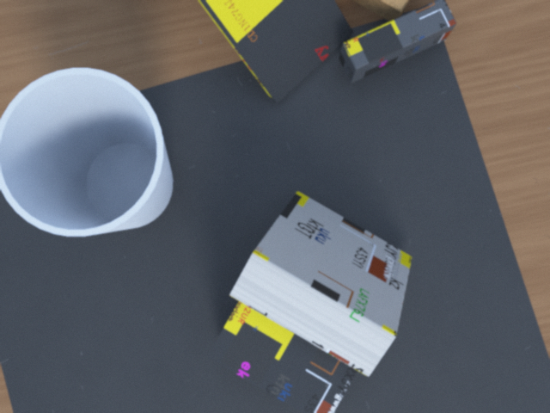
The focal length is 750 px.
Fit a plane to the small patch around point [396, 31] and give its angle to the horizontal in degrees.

0

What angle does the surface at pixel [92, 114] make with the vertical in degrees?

6

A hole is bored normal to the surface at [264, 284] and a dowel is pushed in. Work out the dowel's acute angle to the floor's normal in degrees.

28

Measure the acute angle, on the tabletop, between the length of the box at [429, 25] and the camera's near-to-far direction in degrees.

69

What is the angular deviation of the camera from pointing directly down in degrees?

6

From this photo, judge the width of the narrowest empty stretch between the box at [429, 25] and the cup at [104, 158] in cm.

11.9

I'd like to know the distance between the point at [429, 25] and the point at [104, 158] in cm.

21.0

